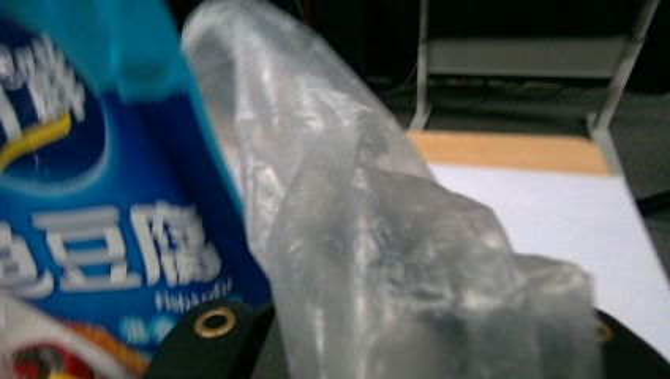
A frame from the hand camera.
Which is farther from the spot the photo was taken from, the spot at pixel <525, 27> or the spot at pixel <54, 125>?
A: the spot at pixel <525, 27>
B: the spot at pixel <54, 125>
A: the spot at pixel <525, 27>
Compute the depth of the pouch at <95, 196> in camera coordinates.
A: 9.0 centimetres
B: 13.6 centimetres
B: 13.6 centimetres
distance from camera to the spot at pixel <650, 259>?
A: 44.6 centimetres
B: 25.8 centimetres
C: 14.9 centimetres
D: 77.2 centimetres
B: 25.8 centimetres
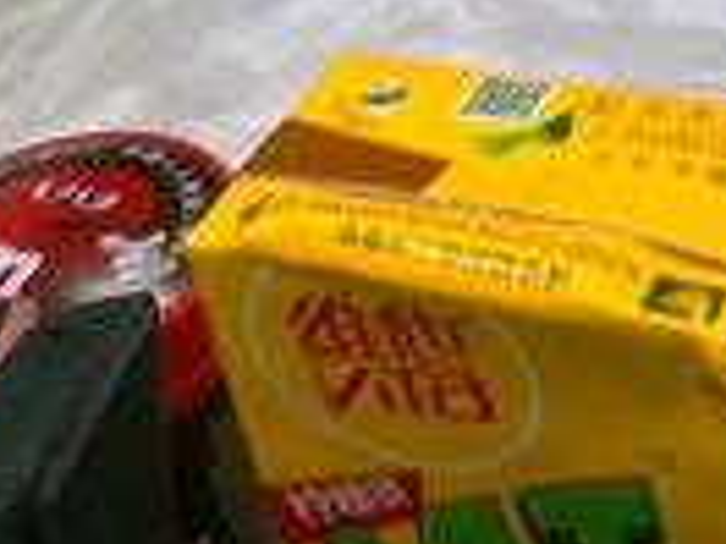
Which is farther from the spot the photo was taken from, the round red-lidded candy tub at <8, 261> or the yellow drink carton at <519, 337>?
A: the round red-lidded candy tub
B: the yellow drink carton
A: the round red-lidded candy tub
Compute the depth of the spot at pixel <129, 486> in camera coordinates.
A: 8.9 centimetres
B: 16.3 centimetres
A: 8.9 centimetres
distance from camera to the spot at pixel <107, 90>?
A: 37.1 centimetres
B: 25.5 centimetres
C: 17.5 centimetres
B: 25.5 centimetres
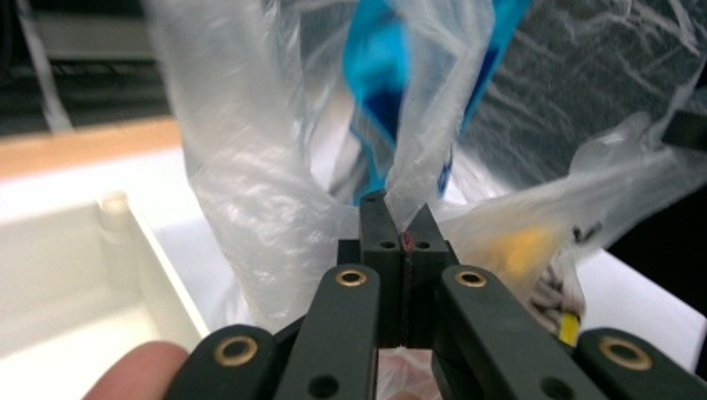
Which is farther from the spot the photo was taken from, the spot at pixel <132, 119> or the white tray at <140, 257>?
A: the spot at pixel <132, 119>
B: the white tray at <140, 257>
A: the spot at pixel <132, 119>
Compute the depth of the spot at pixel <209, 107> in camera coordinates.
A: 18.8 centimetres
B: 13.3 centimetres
B: 13.3 centimetres
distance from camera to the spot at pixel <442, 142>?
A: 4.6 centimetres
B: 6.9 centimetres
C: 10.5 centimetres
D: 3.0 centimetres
C: 10.5 centimetres
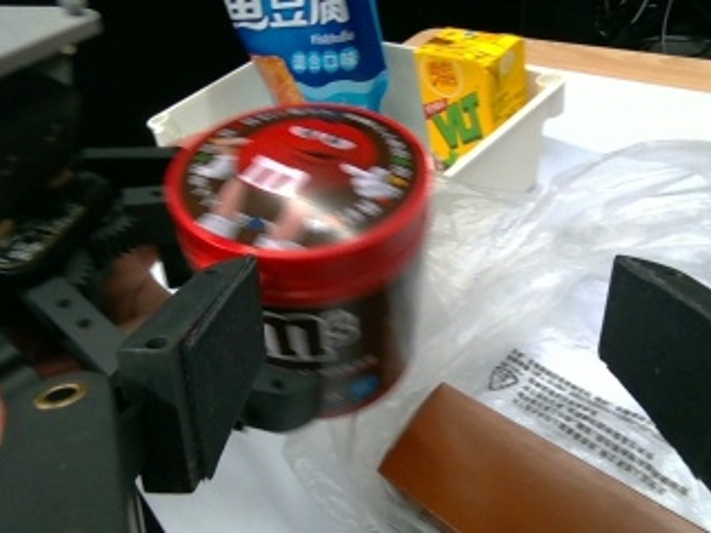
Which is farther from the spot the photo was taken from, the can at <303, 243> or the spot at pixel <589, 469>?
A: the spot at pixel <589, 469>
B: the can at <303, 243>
A: the spot at pixel <589, 469>
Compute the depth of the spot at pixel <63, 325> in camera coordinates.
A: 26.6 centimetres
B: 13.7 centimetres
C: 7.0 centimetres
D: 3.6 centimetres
B: 13.7 centimetres
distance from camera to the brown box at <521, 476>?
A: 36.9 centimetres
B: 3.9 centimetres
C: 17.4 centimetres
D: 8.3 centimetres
C: 17.4 centimetres
